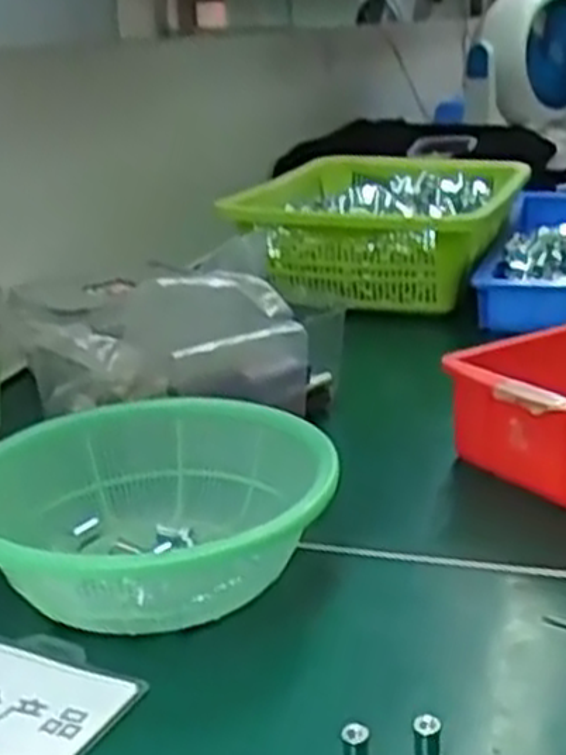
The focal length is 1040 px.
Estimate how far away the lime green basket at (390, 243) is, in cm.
99.3
